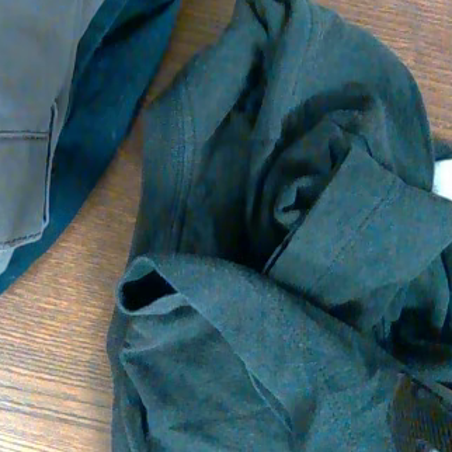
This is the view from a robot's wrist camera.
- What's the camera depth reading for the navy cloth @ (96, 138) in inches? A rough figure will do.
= 9
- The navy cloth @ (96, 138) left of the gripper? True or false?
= True.
